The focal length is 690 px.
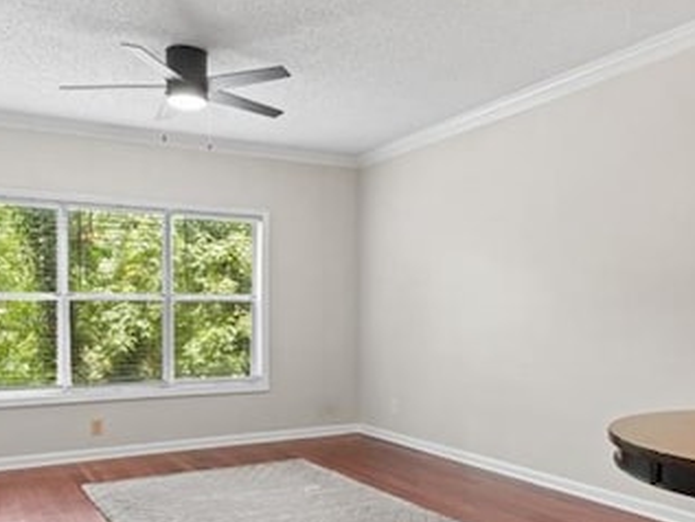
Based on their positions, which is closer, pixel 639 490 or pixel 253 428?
pixel 639 490

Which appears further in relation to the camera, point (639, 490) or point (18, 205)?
point (18, 205)

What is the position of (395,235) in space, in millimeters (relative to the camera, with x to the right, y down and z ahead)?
(447, -209, 6243)

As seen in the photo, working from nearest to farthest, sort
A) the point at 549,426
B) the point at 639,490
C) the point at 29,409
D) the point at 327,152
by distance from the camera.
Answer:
the point at 639,490 < the point at 549,426 < the point at 29,409 < the point at 327,152

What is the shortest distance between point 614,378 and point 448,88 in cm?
220

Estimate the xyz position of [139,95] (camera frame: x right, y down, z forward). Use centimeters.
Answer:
(-141, -111, 498)

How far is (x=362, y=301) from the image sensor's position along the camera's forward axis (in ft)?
22.0

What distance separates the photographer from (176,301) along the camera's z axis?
6.09 m

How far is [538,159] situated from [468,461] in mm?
2286

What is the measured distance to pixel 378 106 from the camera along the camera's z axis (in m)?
5.17

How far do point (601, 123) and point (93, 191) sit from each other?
389 centimetres

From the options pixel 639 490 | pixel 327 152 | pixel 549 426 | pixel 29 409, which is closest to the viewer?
pixel 639 490

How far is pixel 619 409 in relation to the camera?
154 inches

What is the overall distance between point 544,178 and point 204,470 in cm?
320

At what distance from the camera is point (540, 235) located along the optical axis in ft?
15.2

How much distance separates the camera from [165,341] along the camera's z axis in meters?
6.00

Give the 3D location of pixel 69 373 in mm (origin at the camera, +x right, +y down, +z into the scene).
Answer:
(-2203, 917, 5588)

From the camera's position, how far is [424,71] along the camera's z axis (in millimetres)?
4422

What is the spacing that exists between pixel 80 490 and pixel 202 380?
5.55 ft

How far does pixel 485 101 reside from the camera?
16.5 ft

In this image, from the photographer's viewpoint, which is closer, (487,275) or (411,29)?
(411,29)

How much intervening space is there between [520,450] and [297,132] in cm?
315

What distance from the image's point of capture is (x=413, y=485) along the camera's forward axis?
4.49 m
